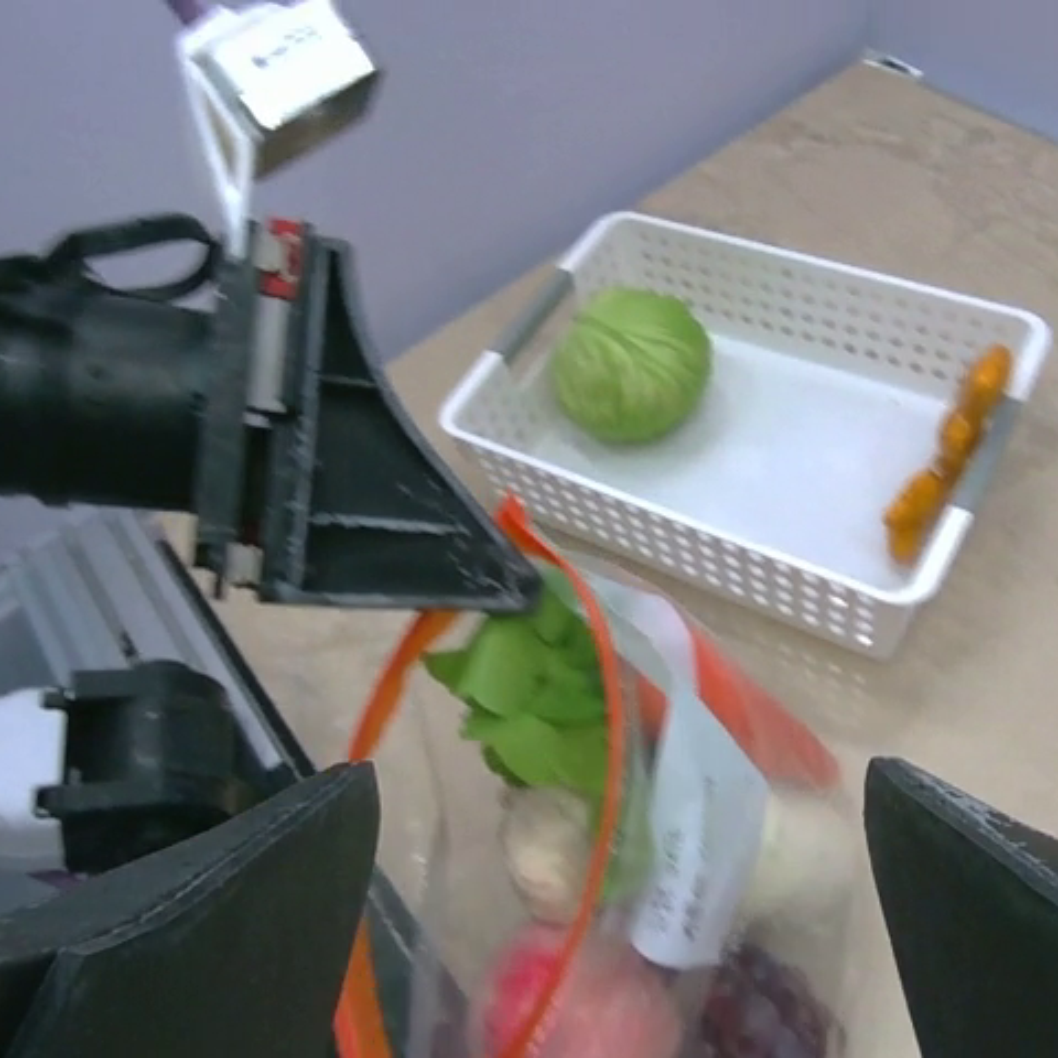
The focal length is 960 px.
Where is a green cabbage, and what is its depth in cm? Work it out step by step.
Position in the image: (629, 373)
Endpoints: (575, 423), (689, 309)
Size in the image = √((689 - 575)² + (423 - 309)²) = 161 px
Physical size ≈ 9.8 cm
Distance = focal length · physical size / size in the image = 960 · 9.8 / 161 = 58.4 cm
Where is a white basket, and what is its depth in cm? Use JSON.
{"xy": [739, 505], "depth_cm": 59.3}
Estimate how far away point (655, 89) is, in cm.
75.2
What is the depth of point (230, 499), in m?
0.237
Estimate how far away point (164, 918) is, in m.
0.080
